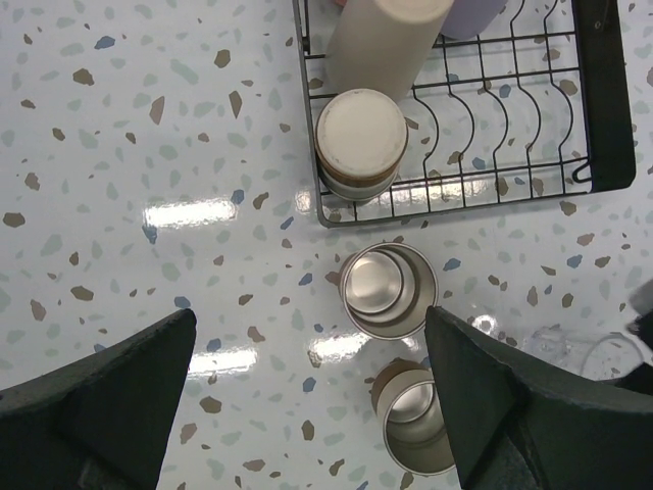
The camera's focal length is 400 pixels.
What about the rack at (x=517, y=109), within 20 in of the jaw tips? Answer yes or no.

Yes.

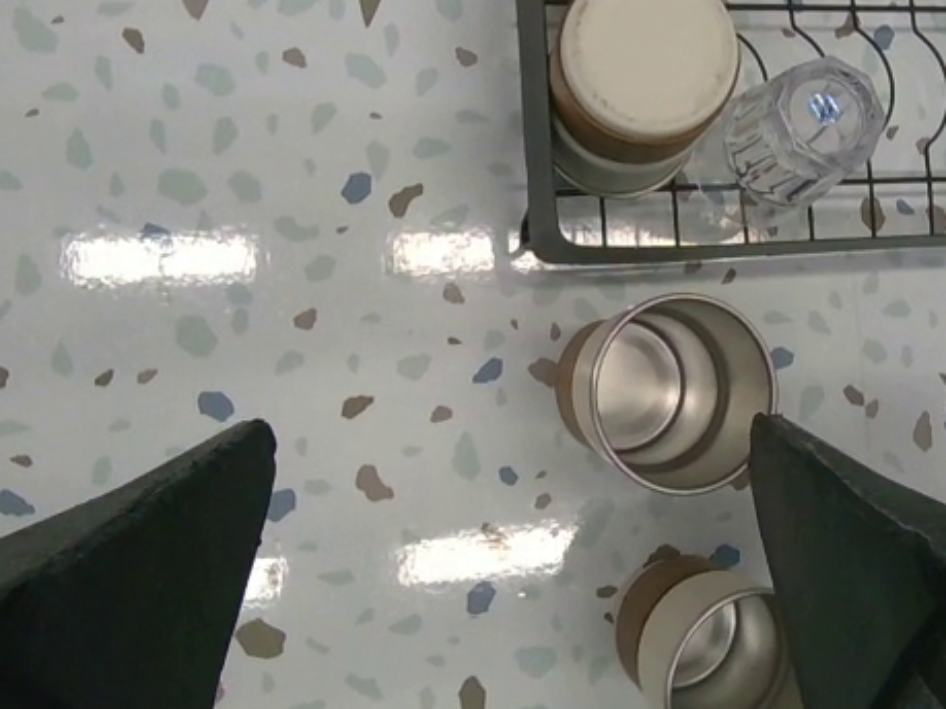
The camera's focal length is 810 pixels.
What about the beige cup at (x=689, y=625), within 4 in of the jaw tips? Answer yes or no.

No.

